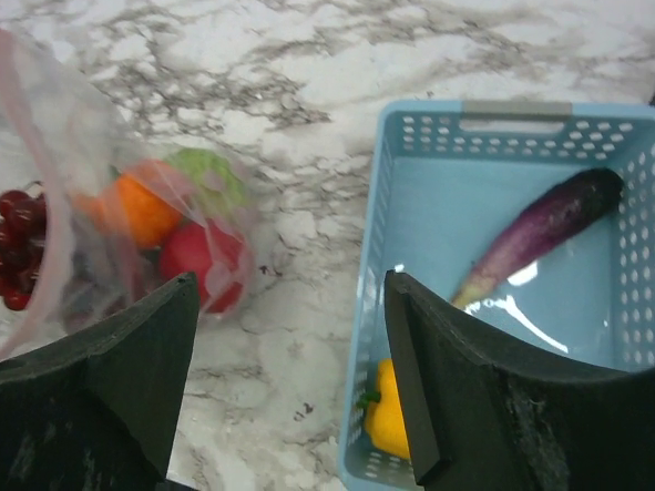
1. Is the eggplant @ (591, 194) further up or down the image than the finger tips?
The eggplant @ (591, 194) is further up in the image.
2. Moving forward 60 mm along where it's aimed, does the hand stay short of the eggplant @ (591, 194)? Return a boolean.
true
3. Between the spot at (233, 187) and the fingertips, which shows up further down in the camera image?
The fingertips are further down in the camera image.
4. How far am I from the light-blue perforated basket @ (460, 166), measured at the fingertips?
roughly 310 mm
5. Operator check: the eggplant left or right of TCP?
It's right for the eggplant.
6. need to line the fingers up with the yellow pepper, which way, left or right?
right
